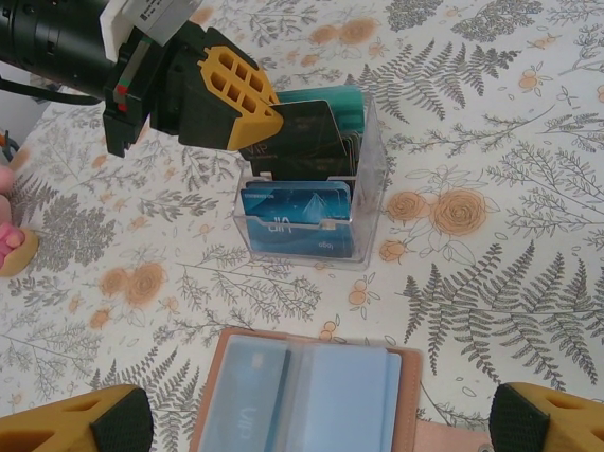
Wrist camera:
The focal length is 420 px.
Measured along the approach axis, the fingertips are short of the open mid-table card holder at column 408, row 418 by 0.119 m.
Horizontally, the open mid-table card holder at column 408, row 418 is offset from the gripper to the right.
